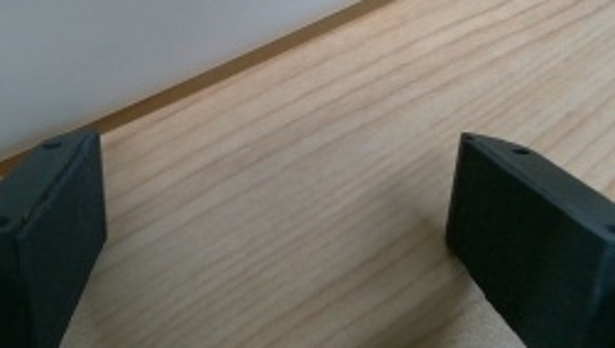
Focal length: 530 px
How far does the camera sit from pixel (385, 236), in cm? I'd say 11.1cm.
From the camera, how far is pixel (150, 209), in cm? Approximately 10.5cm.
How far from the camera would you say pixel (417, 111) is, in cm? Pixel (417, 111) sits about 12.5cm away.
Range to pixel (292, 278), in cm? About 10.4cm.
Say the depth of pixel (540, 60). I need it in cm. 13.6cm from the camera.
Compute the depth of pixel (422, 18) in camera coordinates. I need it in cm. Estimated at 13.8cm.
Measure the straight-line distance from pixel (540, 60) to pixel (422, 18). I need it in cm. About 2.9cm.
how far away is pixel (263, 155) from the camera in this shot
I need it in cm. Pixel (263, 155) sits about 11.4cm away.
